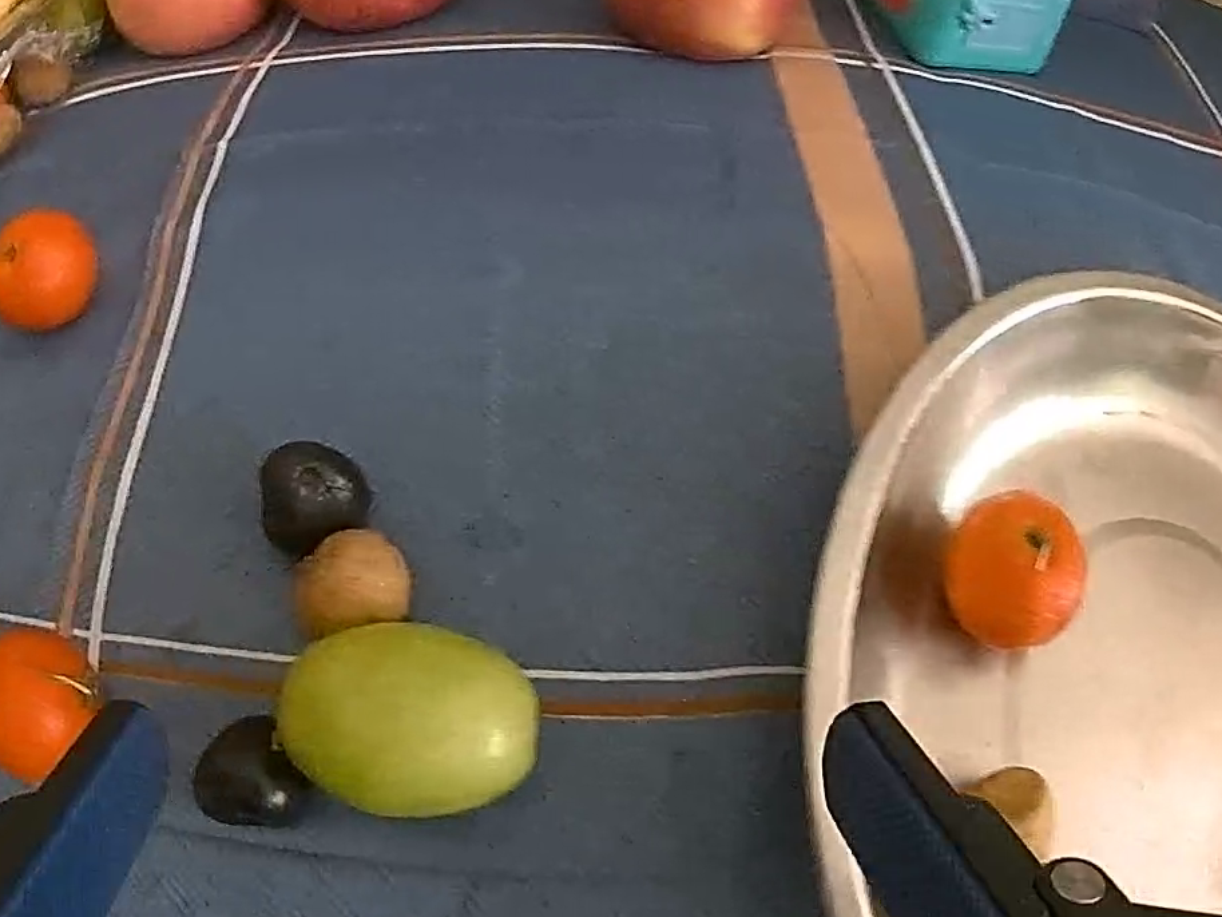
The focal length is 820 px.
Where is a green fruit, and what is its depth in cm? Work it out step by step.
Location: (400, 715)
Endpoints: (277, 719), (538, 719)
Size in the image = 538 − 277 = 261 px
Real size ≈ 5.0 cm
Distance from the camera = focal length × real size ÷ size in the image = 820 × 5.0 ÷ 261 = 15.7 cm
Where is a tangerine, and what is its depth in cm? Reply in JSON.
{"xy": [43, 262], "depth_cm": 21.4}
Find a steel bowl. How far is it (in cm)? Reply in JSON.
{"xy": [1195, 480], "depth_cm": 17.2}
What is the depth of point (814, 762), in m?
0.131
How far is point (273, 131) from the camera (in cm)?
25.7
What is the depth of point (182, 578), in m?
0.192
